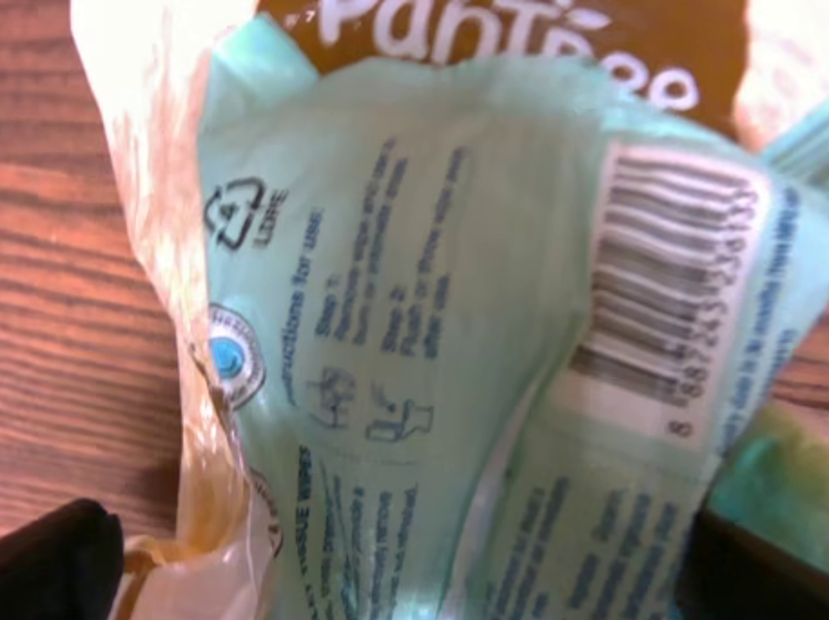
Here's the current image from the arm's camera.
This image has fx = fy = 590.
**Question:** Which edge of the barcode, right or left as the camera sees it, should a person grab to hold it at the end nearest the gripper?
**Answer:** left

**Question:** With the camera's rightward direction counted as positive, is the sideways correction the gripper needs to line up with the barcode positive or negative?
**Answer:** positive

